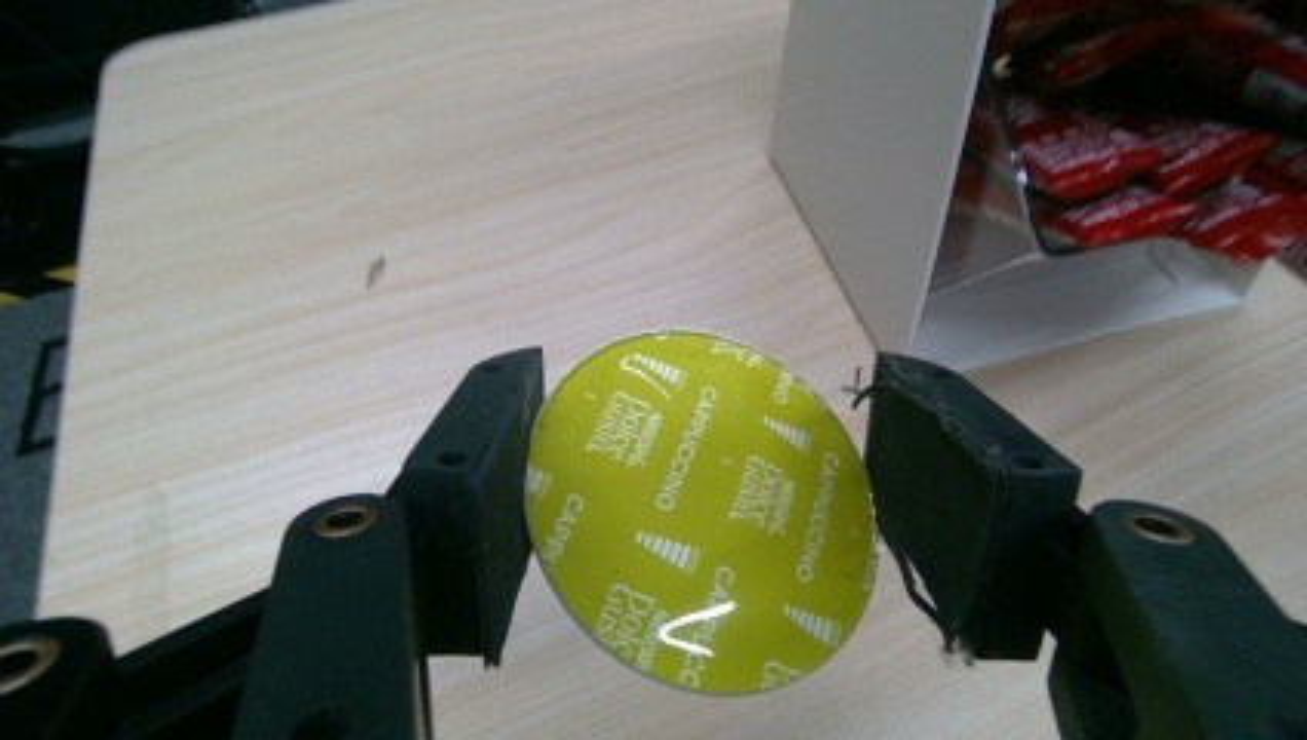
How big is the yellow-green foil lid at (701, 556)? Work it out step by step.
Physical size ≈ 4.9 cm
Opposite edges: (701, 334), (701, 689)
Size in pixels = 689 - 334 = 355 px
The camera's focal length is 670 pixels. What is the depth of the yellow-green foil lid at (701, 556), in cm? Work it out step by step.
Depth = focal length · physical size / size in pixels = 670 · 4.9 / 355 = 9.2 cm
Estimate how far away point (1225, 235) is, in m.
0.136
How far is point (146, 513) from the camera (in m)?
0.207
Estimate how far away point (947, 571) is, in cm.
8.2
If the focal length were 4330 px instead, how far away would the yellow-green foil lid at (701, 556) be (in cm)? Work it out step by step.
Depth = focal length · physical size / size in pixels = 4330 · 4.9 / 355 = 59.8 cm
